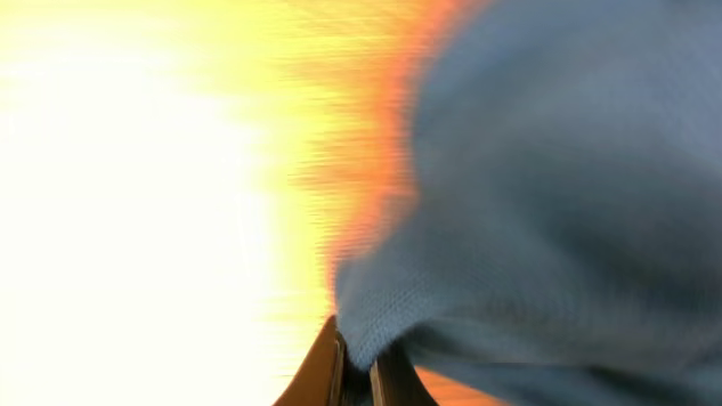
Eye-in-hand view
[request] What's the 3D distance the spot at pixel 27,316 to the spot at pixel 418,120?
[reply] roughly 0.171 meters
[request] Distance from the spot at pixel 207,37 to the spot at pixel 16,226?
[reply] 0.107 meters
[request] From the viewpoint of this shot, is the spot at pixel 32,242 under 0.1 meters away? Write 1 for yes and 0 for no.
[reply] 0
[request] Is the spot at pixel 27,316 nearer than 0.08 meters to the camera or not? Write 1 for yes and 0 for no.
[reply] 0
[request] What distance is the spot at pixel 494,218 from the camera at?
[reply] About 0.140 meters from the camera.
